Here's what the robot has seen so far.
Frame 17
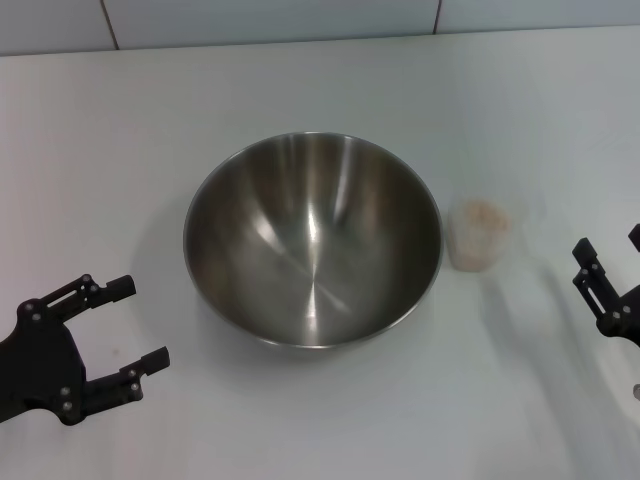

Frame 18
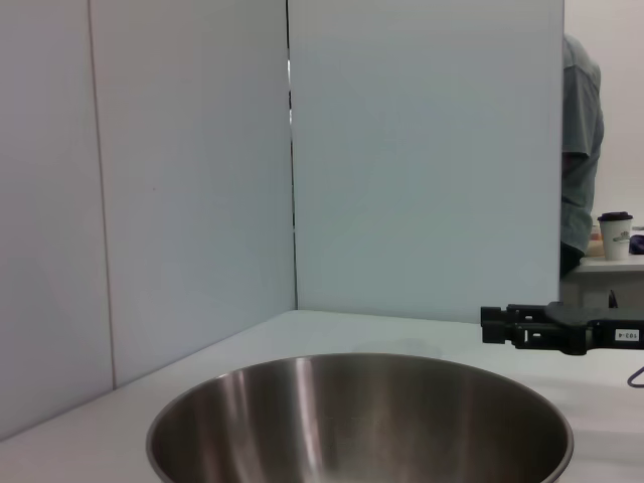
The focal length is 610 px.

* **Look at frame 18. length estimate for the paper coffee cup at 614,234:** 0.12 m
